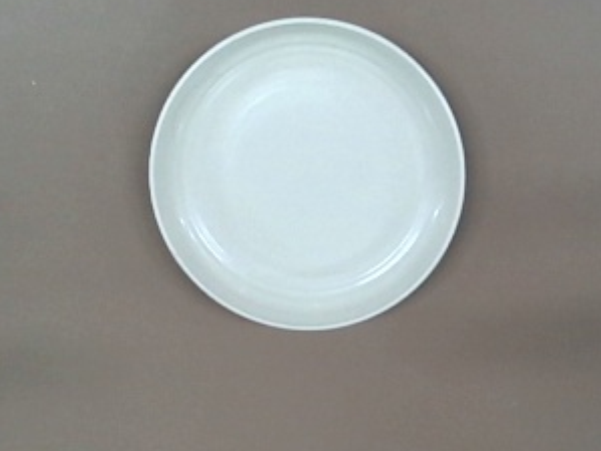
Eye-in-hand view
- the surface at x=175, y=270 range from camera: 53.7 cm.
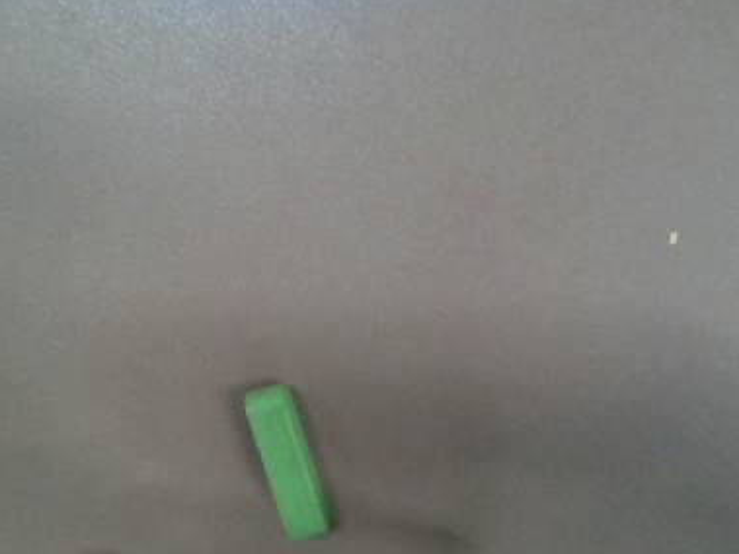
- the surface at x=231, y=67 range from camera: 15.0 cm.
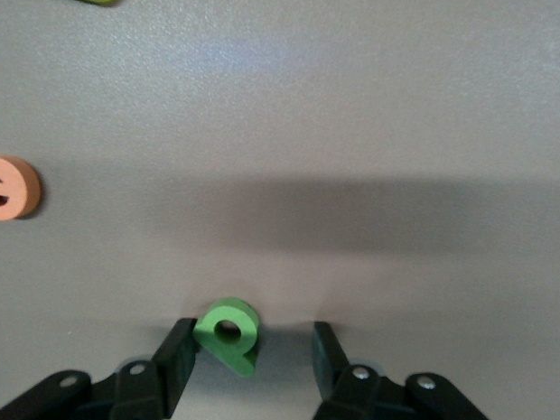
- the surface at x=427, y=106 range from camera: 13.0 cm.
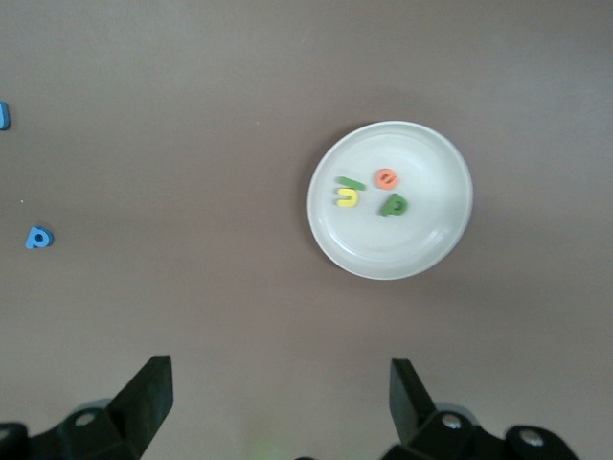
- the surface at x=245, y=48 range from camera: 41.8 cm.
